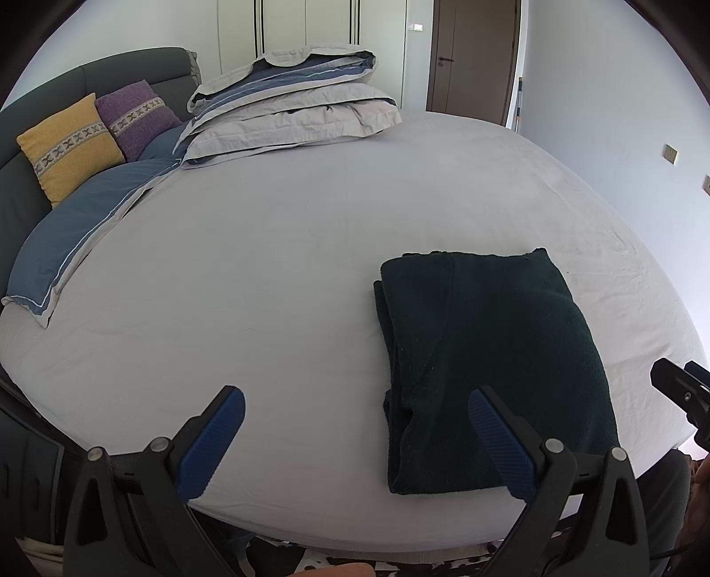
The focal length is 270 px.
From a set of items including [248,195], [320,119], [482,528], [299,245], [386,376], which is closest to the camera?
[482,528]

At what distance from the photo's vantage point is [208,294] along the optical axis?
318 mm

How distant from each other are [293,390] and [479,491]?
189mm

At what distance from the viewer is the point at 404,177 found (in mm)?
531

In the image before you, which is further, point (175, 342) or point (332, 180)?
point (332, 180)

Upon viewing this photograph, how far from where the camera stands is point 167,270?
1.167 ft

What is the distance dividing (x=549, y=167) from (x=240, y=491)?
1.162 m

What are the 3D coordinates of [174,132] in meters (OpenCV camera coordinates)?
(-0.739, -0.725, 0.764)

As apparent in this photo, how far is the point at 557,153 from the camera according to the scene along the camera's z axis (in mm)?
1617

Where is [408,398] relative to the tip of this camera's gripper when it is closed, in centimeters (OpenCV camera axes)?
(4.5, 3.9, 8.4)

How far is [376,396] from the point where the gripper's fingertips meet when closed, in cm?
11.6

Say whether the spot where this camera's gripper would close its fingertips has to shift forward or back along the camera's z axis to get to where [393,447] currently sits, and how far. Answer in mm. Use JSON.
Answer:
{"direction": "forward", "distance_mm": 64}

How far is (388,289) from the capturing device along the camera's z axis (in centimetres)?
29.3

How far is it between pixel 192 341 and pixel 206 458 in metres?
0.238

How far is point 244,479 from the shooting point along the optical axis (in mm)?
183

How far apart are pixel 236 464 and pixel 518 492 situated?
8.44 inches

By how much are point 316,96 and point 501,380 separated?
870mm

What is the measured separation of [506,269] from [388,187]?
0.298 metres

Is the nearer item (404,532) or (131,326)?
(404,532)

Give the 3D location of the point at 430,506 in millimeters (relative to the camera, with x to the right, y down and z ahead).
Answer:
(60, 155, 169)

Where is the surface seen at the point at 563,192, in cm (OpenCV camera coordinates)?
(59.1, -33.0, 55.7)

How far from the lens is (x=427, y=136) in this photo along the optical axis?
790mm

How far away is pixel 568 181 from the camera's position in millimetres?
626

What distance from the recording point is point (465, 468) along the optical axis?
17.3 cm

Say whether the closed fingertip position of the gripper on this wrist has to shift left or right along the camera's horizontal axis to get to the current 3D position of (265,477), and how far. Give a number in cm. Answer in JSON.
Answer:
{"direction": "left", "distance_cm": 7.3}

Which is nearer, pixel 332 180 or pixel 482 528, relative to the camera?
pixel 482 528

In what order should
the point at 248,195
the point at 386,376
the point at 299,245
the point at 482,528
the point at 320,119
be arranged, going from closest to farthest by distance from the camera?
the point at 482,528, the point at 386,376, the point at 299,245, the point at 248,195, the point at 320,119
